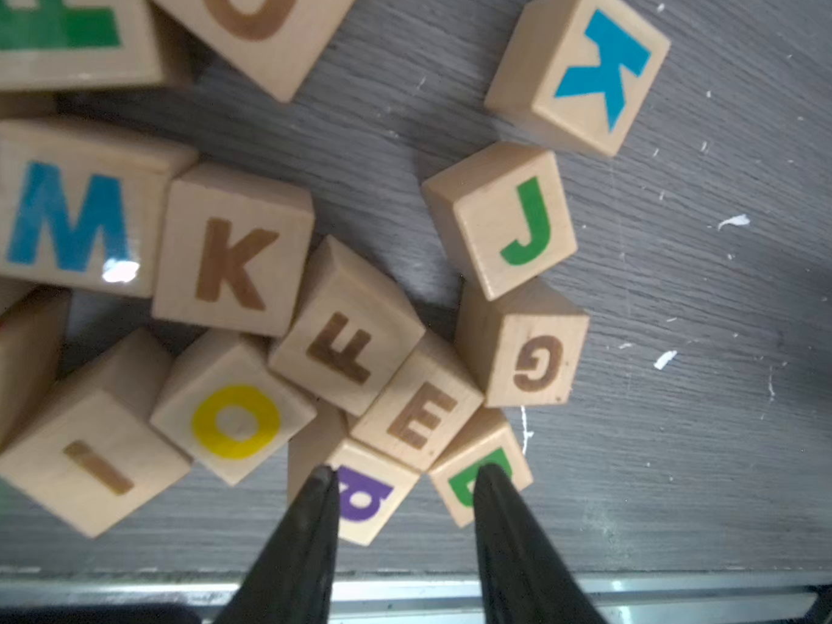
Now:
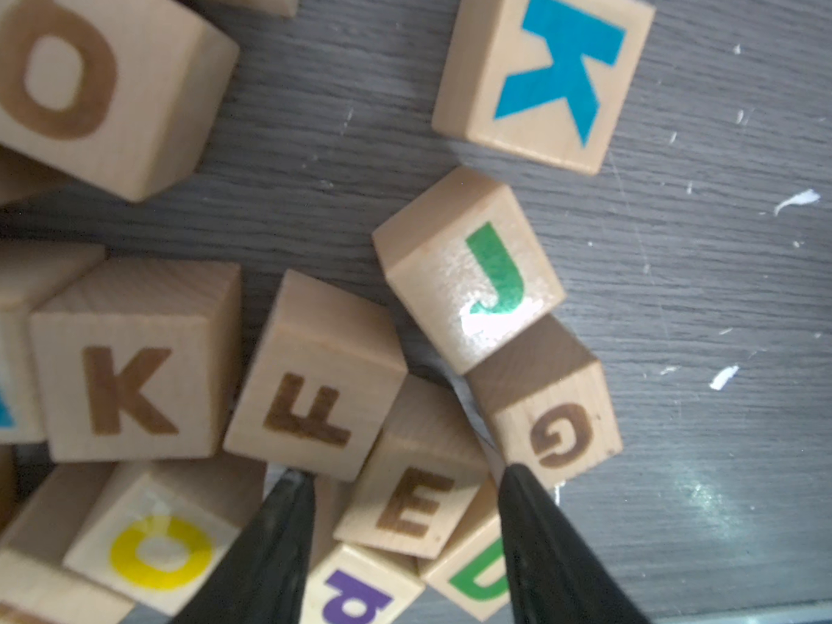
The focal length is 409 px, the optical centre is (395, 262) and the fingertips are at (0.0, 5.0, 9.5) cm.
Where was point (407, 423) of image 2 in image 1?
[430, 347]
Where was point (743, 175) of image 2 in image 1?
[700, 193]
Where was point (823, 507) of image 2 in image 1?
[722, 486]
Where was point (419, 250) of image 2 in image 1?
[480, 189]
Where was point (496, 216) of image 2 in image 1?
[541, 173]
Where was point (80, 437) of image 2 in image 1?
[182, 299]
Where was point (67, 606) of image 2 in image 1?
[135, 457]
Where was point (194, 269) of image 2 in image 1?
[278, 183]
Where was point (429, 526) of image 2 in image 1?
[428, 440]
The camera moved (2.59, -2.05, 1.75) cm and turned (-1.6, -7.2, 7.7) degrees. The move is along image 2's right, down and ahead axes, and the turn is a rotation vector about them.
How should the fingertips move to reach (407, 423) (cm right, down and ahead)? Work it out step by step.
Same point in image 1: (430, 347)
Lens distortion: small
Without the rotation = (430, 347) rotated by (1.6, 7.2, -7.7) degrees = (493, 328)
Shift in y = 328 − 423 = -95 px
Pixels from centre = 328 − 262 = 66 px
Depth = (focal length × move down − pixels from centre × move ahead) ÷ shift = (409 × (-2.05) − 66 × 1.75) ÷ (-95) = (-838.45 − 115.5) ÷ (-95) = -953.95 ÷ (-95) = 10.0 cm
Right of the camera ≈ 0.3 cm
Down from the camera ≈ 3.7 cm
From the fingertips = (right, down, depth) − fingertips = (0.3, 3.7, 10.0) − (0.0, 5.0, 9.5) = (0.3, -1.3, 0.5) cm
Would closing now pinch that exact spot? maybe
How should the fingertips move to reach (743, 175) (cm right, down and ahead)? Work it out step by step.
Same point in image 1: (700, 193)
Lens distortion: small
Without the rotation = (700, 193) rotated by (1.6, 7.2, -7.7) degrees = (776, 124)
Shift in y = 124 − 175 = -51 px
Pixels from centre = 124 − 262 = -138 px
Depth = (focal length × move down − pixels from centre × move ahead) ÷ shift = (409 × (-2.05) − (-138) × 1.75) ÷ (-51) = (-838.45 − (-241.5)) ÷ (-51) = -596.95 ÷ (-51) = 11.7 cm
Right of the camera ≈ 10.0 cm
Down from the camera ≈ -2.3 cm
From the fingertips = (right, down, depth) − fingertips = (10.0, -2.3, 11.7) − (0.0, 5.0, 9.5) = (10.0, -7.3, 2.2) cm
Would closing now pinch that exact spot? no
